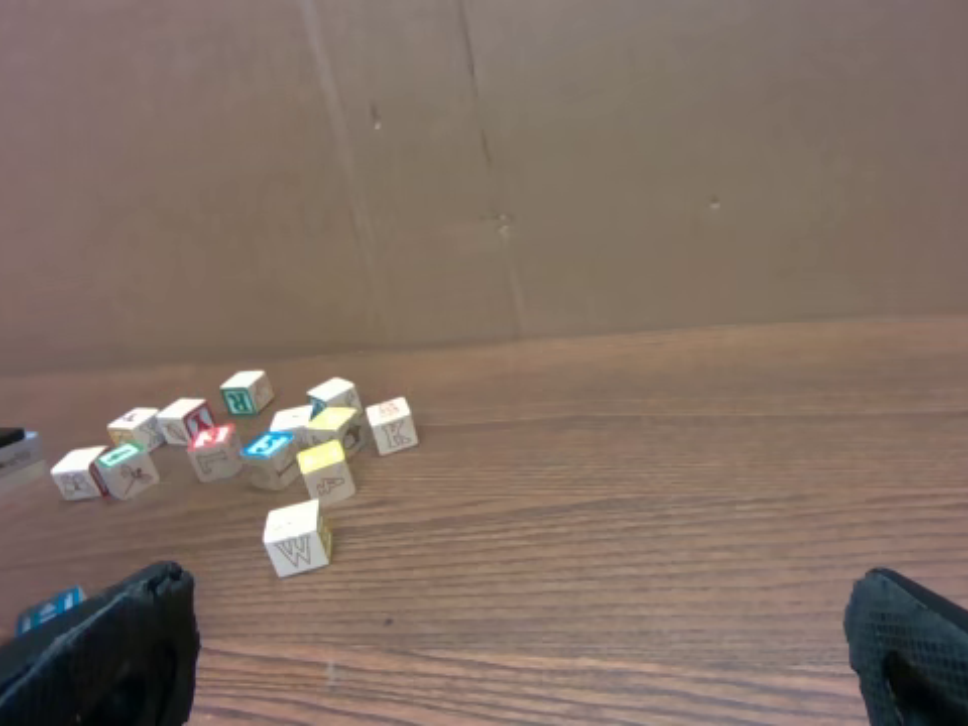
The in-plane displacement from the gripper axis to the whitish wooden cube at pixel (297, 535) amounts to 14.1 cm to the left and 17.9 cm down.
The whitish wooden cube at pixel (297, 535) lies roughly 32.4 cm from the fingertips.
